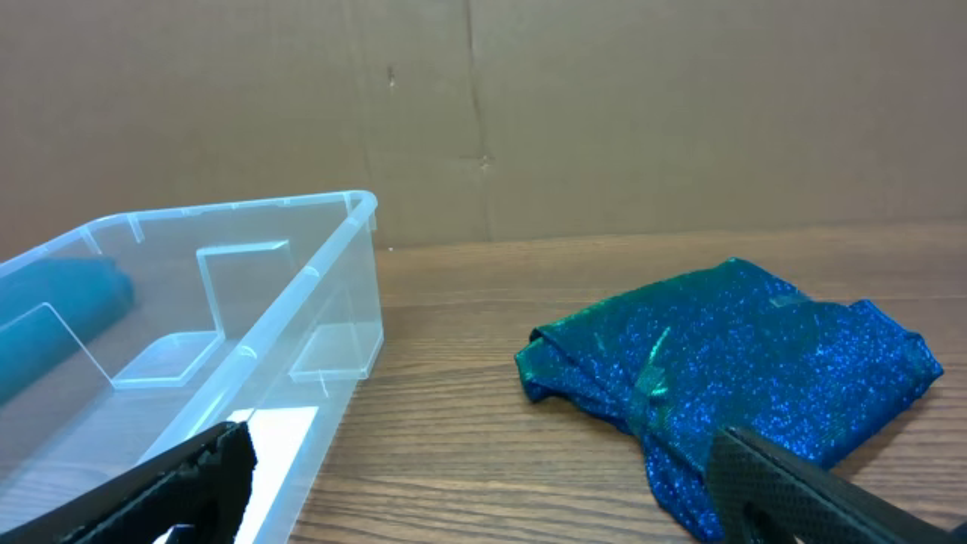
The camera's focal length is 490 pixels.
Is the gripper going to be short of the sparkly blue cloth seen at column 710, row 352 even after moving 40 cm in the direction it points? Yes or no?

no

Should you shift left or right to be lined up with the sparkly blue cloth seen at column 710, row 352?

Easy: right.

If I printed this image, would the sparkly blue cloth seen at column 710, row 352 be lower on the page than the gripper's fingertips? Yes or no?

No.

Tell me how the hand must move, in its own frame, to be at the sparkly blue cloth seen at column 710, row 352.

It's 15.6 cm to the right, 11.7 cm down and 20.8 cm forward.

